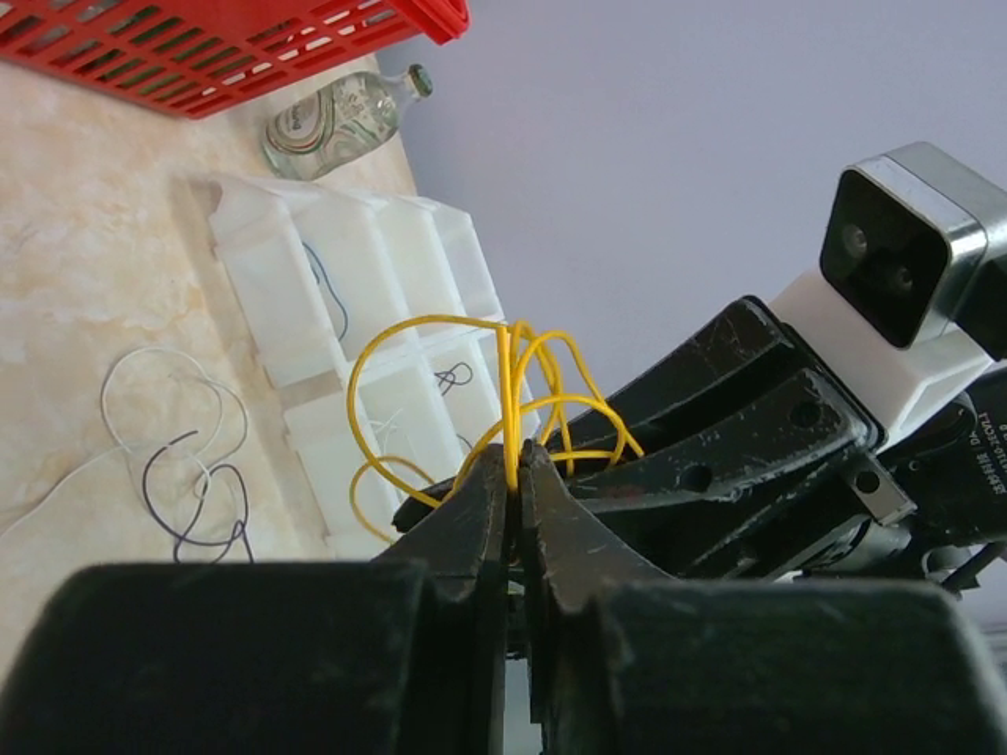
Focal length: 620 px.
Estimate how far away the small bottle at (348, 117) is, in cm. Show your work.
True span ~ 16.9 cm
Opposite edges: (268, 158), (429, 78)
Span in pixels = sqrt((429 - 268)**2 + (158 - 78)**2) = 180 px
Distance = focal length * true span / span in pixels = 620 * 16.9 / 180 = 58.2 cm
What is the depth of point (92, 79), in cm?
40.4
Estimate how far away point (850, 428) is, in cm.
15.3
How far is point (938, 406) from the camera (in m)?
0.17
